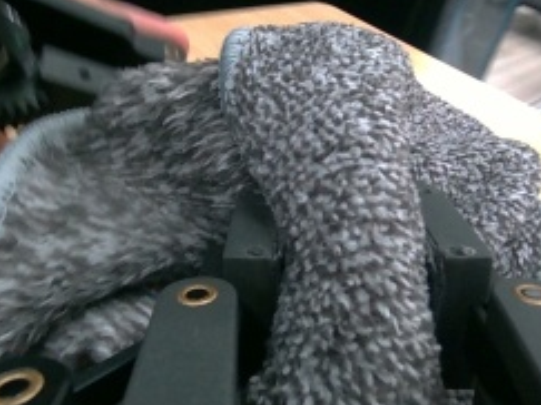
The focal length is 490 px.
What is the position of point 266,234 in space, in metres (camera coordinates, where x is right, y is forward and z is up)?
(-0.001, 0.082, -0.005)

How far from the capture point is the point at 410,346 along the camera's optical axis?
0.212 ft

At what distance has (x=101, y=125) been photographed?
0.337 ft

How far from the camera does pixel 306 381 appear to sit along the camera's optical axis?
66 mm

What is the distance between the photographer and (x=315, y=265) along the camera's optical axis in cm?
7.3

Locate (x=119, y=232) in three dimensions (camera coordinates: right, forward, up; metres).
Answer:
(-0.029, 0.094, -0.006)

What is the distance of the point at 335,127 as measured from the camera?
3.28 inches

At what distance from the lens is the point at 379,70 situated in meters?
0.094

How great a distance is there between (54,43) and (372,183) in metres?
0.102

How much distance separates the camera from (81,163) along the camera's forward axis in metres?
0.101

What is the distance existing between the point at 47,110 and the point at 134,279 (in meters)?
0.063

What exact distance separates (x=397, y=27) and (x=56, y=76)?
1416 mm

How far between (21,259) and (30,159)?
2.1 centimetres

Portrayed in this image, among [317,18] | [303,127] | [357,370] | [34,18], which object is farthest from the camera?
[317,18]

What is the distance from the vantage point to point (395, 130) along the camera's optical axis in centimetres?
8.5

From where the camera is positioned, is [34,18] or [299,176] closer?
[299,176]

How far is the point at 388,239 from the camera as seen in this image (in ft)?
0.232

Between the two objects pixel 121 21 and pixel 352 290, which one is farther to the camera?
pixel 121 21

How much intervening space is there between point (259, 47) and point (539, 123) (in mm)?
482

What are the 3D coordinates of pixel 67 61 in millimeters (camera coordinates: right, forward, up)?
(-53, 129, 37)

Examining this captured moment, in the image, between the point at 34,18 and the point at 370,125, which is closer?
the point at 370,125

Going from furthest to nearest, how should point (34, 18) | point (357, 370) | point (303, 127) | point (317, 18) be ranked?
1. point (317, 18)
2. point (34, 18)
3. point (303, 127)
4. point (357, 370)
